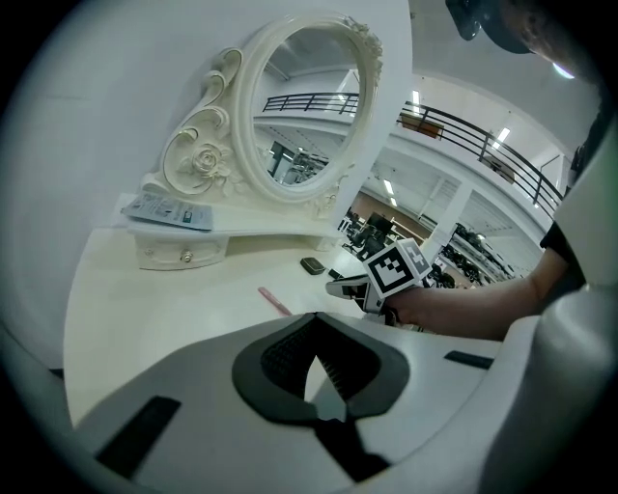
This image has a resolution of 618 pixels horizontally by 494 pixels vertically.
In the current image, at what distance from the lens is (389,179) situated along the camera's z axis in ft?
12.943

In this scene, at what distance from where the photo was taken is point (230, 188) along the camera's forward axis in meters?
0.325

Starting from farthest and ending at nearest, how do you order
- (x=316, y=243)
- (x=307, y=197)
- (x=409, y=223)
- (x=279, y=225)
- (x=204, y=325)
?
1. (x=409, y=223)
2. (x=316, y=243)
3. (x=307, y=197)
4. (x=279, y=225)
5. (x=204, y=325)

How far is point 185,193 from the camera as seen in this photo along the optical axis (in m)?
0.247

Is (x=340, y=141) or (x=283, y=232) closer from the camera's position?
(x=283, y=232)

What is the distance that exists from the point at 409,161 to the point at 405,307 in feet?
10.897

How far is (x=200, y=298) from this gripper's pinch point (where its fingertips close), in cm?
21.7

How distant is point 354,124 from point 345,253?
0.636 meters

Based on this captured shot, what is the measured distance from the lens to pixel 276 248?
0.481 metres

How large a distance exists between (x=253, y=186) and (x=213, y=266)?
0.750ft

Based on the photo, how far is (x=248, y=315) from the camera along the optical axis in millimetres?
228

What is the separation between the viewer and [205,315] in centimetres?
18.5

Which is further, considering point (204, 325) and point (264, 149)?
point (264, 149)

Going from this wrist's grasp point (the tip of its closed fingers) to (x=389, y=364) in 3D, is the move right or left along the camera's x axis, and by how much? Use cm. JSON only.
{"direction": "right", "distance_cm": 2.5}

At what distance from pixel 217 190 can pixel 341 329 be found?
37.4cm

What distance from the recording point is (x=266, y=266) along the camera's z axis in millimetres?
371

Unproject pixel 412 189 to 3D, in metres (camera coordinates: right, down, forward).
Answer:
(3.023, -1.652, 3.668)

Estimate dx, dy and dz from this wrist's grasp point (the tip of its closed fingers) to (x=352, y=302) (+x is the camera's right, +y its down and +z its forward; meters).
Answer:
(0.118, 0.118, 0.300)

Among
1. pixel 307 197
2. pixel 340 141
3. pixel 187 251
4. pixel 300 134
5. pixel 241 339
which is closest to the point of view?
pixel 241 339

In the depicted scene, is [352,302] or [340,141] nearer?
[352,302]

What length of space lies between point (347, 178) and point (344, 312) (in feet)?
1.915

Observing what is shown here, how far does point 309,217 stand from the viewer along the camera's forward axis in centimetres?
64.0

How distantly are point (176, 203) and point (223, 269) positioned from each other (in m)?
0.166

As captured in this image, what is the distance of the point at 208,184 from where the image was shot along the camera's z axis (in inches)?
10.87

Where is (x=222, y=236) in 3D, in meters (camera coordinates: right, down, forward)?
(-0.163, -0.015, 0.247)

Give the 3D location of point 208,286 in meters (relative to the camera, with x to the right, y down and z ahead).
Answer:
(-0.188, 0.075, 0.231)

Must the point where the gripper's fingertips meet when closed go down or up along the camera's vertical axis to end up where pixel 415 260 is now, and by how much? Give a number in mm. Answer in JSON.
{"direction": "up", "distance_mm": 30}
